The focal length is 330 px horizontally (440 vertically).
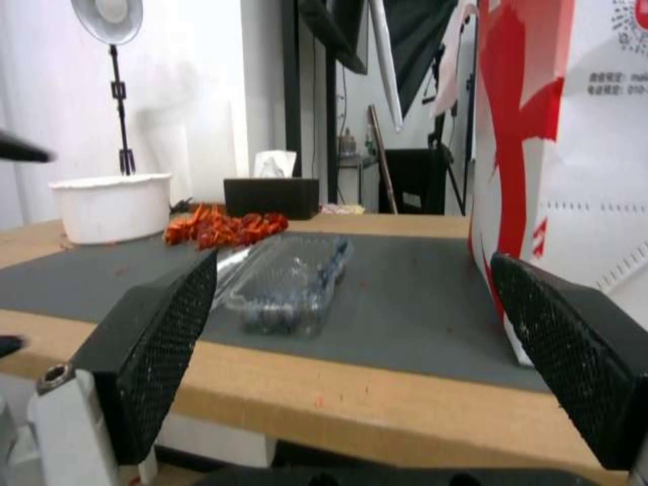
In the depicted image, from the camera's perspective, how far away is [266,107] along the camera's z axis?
101.4 cm

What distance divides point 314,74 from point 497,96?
1047 millimetres

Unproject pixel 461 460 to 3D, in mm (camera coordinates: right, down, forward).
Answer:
(82, 98, 196)

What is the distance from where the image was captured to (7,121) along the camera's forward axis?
43.09 inches

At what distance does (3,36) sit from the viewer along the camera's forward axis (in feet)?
3.40

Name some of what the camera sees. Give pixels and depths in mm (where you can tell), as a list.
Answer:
- bag (574, 169): 221 mm
- container (291, 280)

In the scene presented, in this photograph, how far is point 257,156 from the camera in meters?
0.88

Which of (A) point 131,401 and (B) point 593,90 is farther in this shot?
(B) point 593,90

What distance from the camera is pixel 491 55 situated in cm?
31.1

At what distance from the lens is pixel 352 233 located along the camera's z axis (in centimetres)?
66.7

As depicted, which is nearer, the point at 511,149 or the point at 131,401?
the point at 131,401

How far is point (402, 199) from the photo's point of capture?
2.81m

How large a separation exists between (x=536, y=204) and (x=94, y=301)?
18.56 inches

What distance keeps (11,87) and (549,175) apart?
1495 mm

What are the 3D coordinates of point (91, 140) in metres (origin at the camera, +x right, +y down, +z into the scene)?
(-0.748, -0.250, 1.033)

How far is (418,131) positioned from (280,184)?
7.450 feet

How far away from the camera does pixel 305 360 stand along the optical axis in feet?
0.91

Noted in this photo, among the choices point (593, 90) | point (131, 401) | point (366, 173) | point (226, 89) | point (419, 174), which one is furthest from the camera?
point (419, 174)
